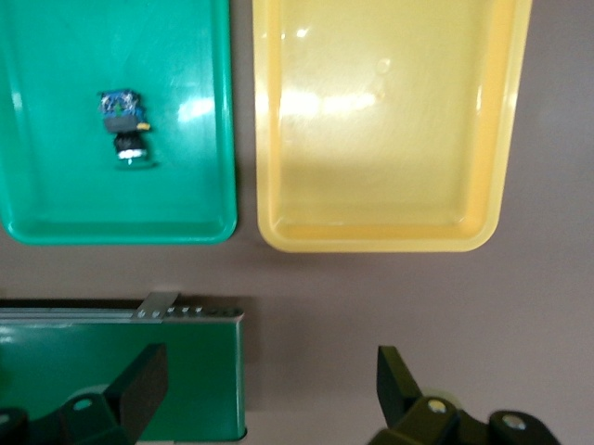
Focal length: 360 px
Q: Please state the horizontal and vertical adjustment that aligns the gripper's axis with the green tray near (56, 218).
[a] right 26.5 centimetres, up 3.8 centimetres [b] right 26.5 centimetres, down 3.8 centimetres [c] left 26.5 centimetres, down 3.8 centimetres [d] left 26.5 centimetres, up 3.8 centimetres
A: d
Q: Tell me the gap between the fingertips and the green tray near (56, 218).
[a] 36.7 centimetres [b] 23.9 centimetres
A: a
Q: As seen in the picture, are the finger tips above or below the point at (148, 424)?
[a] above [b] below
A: a
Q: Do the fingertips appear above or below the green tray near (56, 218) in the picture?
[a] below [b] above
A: a
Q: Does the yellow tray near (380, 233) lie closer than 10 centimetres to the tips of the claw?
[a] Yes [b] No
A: b
